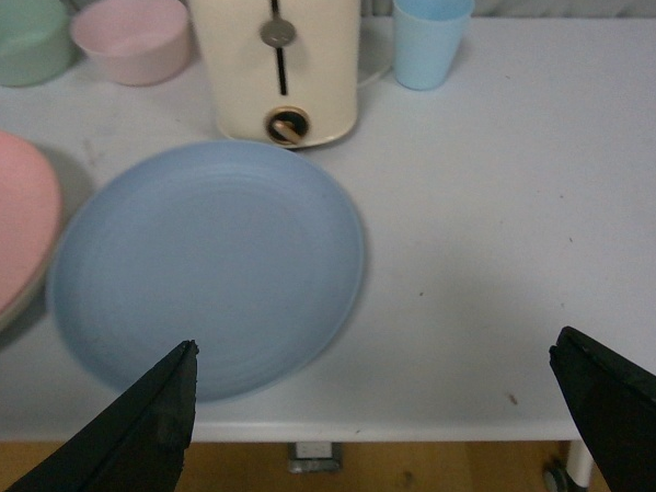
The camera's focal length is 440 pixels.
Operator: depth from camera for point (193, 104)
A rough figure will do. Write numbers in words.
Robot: Forty-five centimetres.
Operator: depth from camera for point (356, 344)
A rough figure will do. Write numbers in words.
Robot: Thirty-one centimetres.
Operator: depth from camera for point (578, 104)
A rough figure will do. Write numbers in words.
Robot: Forty-six centimetres.
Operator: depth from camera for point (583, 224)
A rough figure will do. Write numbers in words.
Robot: Thirty-seven centimetres.
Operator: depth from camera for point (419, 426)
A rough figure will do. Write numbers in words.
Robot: Twenty-eight centimetres.
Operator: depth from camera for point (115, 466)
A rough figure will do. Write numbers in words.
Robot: Seven centimetres.
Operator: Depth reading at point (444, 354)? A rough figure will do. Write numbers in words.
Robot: Thirty-one centimetres.
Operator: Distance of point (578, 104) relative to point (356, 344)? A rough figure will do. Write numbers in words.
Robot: Thirty-six centimetres.
